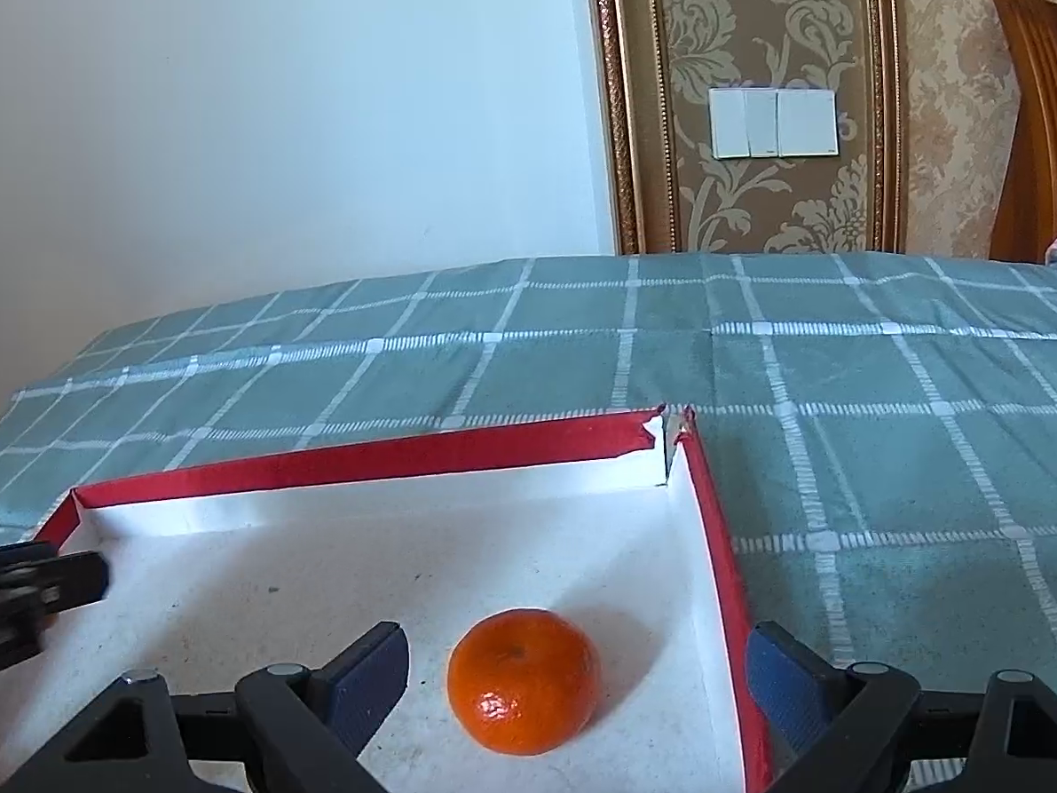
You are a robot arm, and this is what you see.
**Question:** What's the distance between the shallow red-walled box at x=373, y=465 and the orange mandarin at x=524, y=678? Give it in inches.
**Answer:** Around 5.6 inches.

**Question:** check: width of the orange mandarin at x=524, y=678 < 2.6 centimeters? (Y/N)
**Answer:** N

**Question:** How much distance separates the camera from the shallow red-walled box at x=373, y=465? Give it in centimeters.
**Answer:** 28.1 centimeters or so.

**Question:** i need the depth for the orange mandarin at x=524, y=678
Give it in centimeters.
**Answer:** Roughly 17.5 centimeters from the viewpoint.

